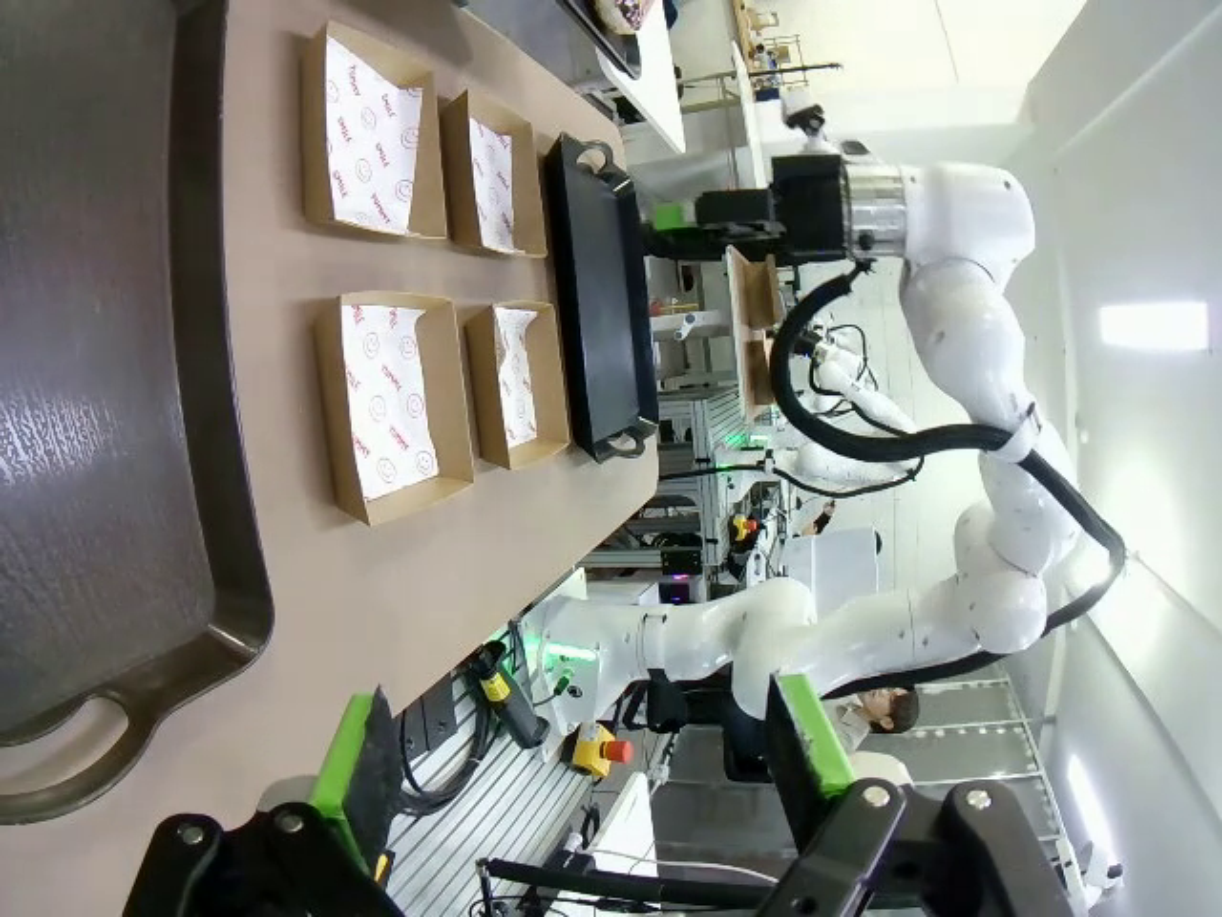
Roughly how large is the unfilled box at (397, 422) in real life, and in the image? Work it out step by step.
Actual span ≈ 15.5 cm
Opposite edges: (381, 291), (409, 513)
Apparent span = √((409 - 381)² + (513 - 291)²) = 224 px
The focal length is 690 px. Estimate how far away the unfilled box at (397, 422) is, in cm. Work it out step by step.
Distance from the camera = focal length · actual span / apparent span = 690 · 15.5 / 224 = 47.7 cm
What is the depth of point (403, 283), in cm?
50.4
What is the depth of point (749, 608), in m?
0.98
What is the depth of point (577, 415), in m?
0.79
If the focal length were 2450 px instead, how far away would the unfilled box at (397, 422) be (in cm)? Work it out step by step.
Distance from the camera = focal length · actual span / apparent span = 2450 · 15.5 / 224 = 169.5 cm
